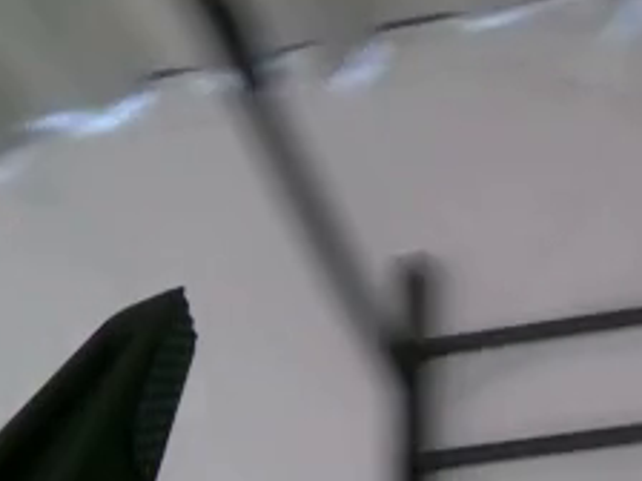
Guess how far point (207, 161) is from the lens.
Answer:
54.9 in.
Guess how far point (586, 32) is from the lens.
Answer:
51.4 in.
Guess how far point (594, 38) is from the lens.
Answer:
50.9 in.
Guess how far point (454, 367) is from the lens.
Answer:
40.1 in.
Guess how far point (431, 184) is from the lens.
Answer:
47.9 in.
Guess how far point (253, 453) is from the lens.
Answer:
41.0 in.
